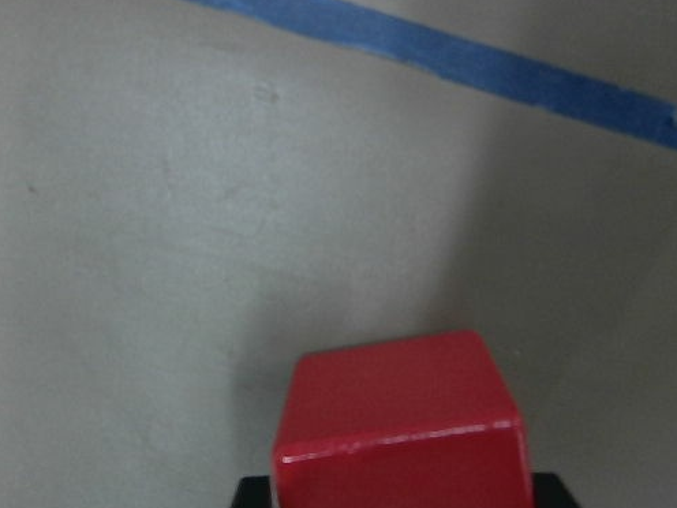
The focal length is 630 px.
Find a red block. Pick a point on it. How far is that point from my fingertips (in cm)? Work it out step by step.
Where the fingertips would meet: at (395, 506), depth ≈ 16.0 cm
Red block: at (401, 460), depth ≈ 12.3 cm
Ahead = object depth - fingertip depth = 12.3 - 16.0 = -3.7 cm
Right of the fingertips ≈ -0.2 cm
Down from the fingertips ≈ -2.2 cm
Distance = √(ahead² + right² + down²) = √((-3.7)² + (-0.2)² + (-2.2)²) = 4.3 cm
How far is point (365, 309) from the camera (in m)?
0.17
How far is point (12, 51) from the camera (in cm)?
15.0
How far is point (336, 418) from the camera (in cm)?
13.3
